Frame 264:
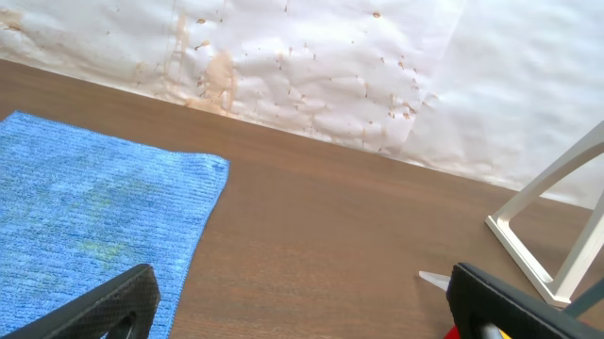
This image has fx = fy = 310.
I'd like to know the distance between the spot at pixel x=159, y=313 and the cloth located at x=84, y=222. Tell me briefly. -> Roughly 130mm in a straight line.
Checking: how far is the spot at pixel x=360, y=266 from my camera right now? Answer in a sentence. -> The depth is 355mm.
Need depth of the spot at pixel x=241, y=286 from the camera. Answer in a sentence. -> Its depth is about 290mm.
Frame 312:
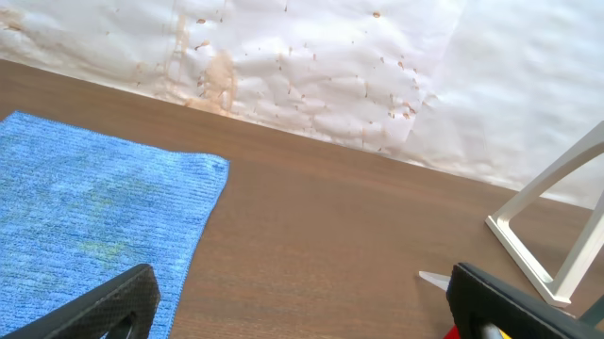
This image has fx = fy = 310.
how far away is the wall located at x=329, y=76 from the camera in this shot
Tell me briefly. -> Somewhere near 584mm.
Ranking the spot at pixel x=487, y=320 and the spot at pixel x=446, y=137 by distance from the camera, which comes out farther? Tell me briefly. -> The spot at pixel x=446, y=137.
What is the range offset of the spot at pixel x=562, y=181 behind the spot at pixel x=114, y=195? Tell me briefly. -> By about 348mm.
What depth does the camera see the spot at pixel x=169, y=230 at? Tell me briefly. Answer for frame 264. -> Depth: 319mm.
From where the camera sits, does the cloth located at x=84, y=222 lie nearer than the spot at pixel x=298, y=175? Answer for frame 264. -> Yes.
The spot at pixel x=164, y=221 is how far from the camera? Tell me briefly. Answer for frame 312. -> Somewhere near 330mm.
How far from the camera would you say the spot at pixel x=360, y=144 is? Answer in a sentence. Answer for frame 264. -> The spot at pixel x=360, y=144 sits about 647mm away.
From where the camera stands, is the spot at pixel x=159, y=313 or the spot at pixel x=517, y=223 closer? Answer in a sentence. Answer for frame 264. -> The spot at pixel x=159, y=313 is nearer.
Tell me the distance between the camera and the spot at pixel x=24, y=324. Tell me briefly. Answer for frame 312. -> 214mm or so.
